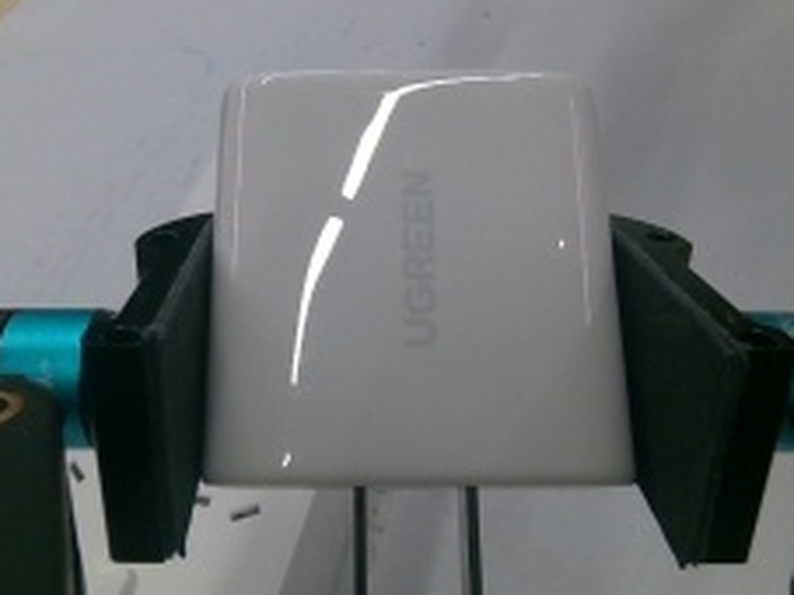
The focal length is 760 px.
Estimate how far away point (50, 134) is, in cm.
38.7
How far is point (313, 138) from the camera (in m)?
0.094
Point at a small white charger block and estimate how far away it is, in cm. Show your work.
Location: (421, 358)
Endpoints: (417, 75), (417, 484)
Span in the image = 484 − 75 = 409 px
Actual span ≈ 4.8 cm
Distance from the camera = focal length × actual span ÷ span in the image = 760 × 4.8 ÷ 409 = 8.9 cm
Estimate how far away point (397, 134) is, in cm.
9.1
